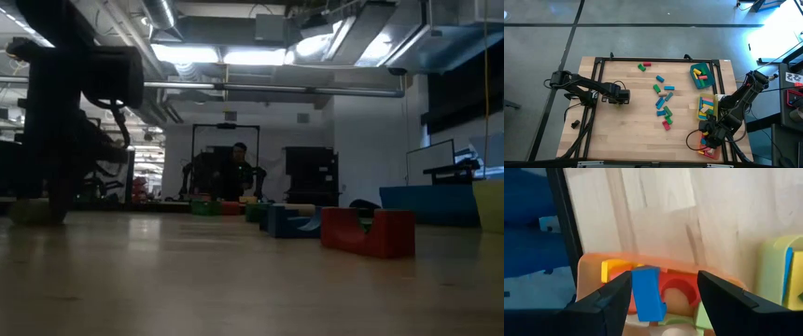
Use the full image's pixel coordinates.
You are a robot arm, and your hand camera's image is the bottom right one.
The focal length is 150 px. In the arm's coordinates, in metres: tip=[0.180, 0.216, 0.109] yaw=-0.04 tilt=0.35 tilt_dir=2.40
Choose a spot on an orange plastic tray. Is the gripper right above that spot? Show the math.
Orange plastic tray: at (590, 261)
Going straight down, the gripper lands at: (681, 253)
Error right in the picture ≈ -0.104 m
Error up in the picture ≈ -0.005 m
Picture right, in the arm's axes = (cos(yaw), sin(yaw)) = (cos(-0.04), sin(-0.04)) = (0.999, -0.040)
Picture up, in the arm's axes = (-sin(yaw), cos(yaw)) = (0.040, 0.999)
Move = error right × picture right + error up × picture up = -0.104 × (0.999, -0.040) + (-0.005) × (0.040, 0.999) = (-0.104, -0.001) m
Target = tip + move = (0.180, 0.216) + (-0.104, -0.001) = (0.076, 0.215) m
Length of the move = √((-0.104)² + (-0.001)²) = 0.104 m
Lined up (within 0.02 m)? 0.104 ≥ 0.02, so no
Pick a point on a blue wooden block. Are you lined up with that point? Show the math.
Blue wooden block: at (646, 291)
Going straight down, the gripper lands at: (681, 253)
Error right in the picture ≈ -0.033 m
Error up in the picture ≈ -0.036 m
Picture right, in the arm's axes = (cos(yaw), sin(yaw)) = (cos(-0.04), sin(-0.04)) = (0.999, -0.040)
Picture up, in the arm's axes = (-sin(yaw), cos(yaw)) = (0.040, 0.999)
Move = error right × picture right + error up × picture up = -0.033 × (0.999, -0.040) + (-0.036) × (0.040, 0.999) = (-0.034, -0.035) m
Target = tip + move = (0.180, 0.216) + (-0.034, -0.035) = (0.146, 0.181) m
Length of the move = √((-0.034)² + (-0.035)²) = 0.049 m
Lined up (within 0.02 m)? 0.049 ≥ 0.02, so no
